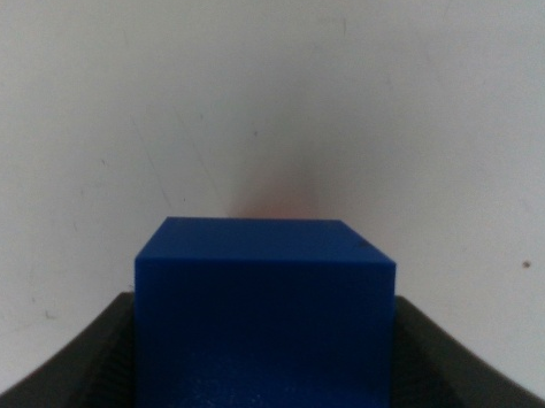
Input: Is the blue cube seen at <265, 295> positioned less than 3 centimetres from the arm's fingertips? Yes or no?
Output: yes
